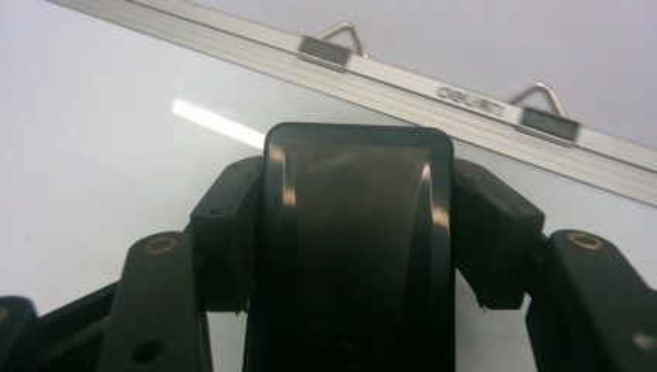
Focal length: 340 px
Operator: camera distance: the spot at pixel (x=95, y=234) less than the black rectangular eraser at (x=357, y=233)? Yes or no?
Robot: No
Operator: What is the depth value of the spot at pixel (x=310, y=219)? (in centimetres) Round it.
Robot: 8cm
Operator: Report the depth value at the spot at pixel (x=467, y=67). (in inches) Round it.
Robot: 5in
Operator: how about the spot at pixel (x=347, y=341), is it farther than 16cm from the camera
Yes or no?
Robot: No
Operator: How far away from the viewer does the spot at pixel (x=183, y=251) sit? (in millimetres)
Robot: 65mm
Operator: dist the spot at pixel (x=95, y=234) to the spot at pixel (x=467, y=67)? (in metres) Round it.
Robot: 0.15m
